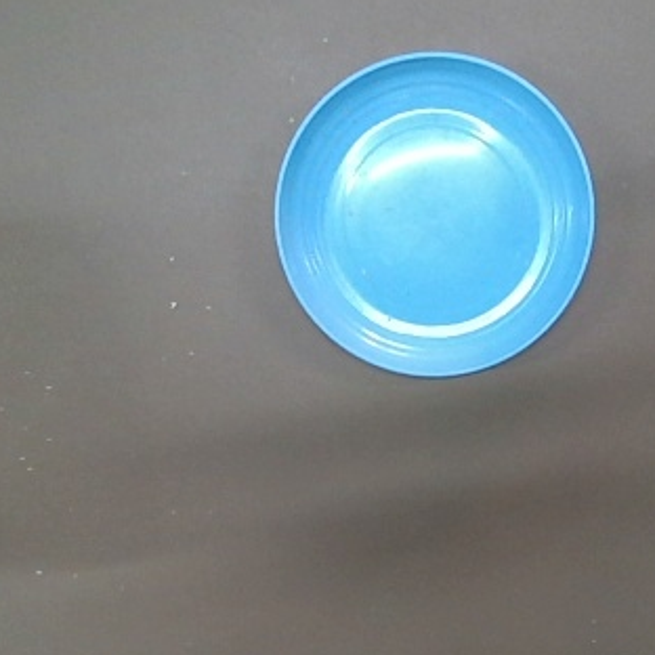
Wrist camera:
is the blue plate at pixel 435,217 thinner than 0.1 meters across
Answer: no
